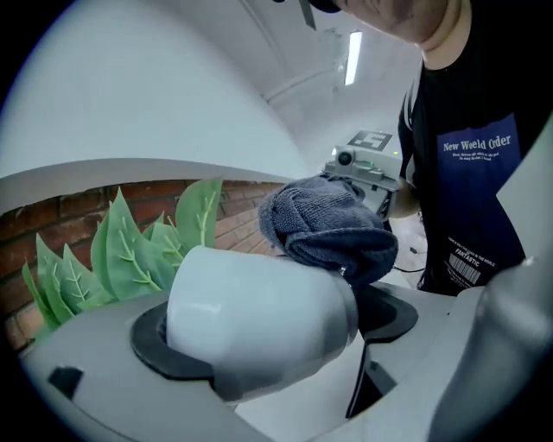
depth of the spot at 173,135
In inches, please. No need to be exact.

It's roughly 9 inches from the lens.

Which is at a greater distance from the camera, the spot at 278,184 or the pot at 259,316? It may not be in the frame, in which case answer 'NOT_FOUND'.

The spot at 278,184 is more distant.

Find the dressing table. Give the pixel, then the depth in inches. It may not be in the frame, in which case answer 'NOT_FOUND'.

NOT_FOUND

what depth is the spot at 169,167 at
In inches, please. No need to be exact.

10 inches.

